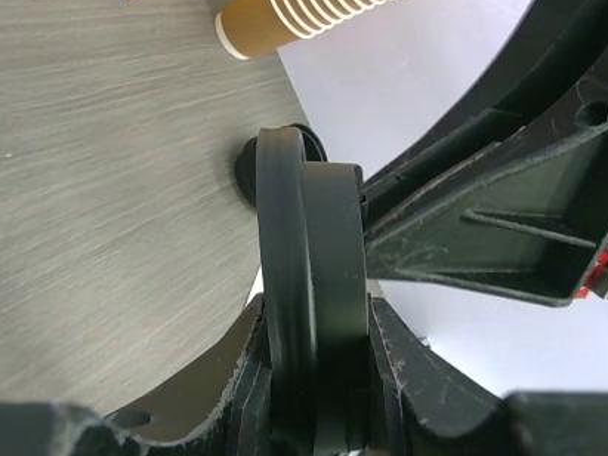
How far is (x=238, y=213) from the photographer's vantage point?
61.5cm

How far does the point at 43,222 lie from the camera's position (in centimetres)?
43.9

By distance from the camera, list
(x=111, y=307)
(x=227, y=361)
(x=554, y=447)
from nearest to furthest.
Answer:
(x=554, y=447) → (x=227, y=361) → (x=111, y=307)

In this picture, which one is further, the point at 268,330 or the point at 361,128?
the point at 361,128

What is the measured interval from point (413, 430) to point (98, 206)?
1.488 ft

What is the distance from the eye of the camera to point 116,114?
523 millimetres

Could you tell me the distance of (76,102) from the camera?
49.2cm

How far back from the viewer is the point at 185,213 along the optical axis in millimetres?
555

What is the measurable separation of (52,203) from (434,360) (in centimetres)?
41.4

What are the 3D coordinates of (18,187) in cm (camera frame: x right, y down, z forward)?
(-20.8, -3.0, 43.2)

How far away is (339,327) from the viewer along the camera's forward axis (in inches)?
4.43

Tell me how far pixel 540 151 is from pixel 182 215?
1.401 ft

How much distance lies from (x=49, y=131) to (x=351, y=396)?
42.2 centimetres

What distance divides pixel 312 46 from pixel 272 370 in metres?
0.733

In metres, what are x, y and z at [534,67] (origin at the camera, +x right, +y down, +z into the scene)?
(0.073, -0.051, 0.181)

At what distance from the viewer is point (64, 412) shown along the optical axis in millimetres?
36

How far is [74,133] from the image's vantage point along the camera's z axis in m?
0.482

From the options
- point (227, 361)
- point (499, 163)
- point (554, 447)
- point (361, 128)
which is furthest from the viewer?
point (361, 128)

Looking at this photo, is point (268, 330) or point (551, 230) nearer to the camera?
point (268, 330)

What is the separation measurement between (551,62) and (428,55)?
568 mm

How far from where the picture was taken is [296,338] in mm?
108

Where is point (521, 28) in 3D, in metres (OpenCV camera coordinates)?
(0.073, -0.067, 0.192)

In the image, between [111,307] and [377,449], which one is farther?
[111,307]
